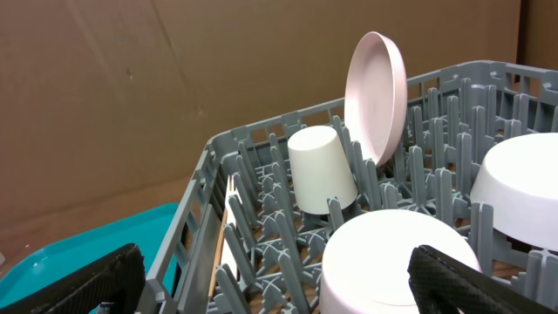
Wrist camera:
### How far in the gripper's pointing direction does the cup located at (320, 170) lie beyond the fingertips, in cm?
19.8 cm

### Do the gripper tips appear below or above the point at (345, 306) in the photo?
Above

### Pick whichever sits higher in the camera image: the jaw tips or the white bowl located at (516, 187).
The white bowl located at (516, 187)

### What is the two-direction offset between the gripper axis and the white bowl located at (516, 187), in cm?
Right: 18.9 cm and down: 4.3 cm

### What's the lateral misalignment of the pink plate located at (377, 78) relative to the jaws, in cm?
Right: 13.8 cm

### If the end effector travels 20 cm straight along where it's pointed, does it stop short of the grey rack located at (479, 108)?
Yep

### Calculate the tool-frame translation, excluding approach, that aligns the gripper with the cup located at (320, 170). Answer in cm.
Right: 4.6 cm and down: 6.9 cm

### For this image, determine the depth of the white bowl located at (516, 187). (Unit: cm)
22.1 cm

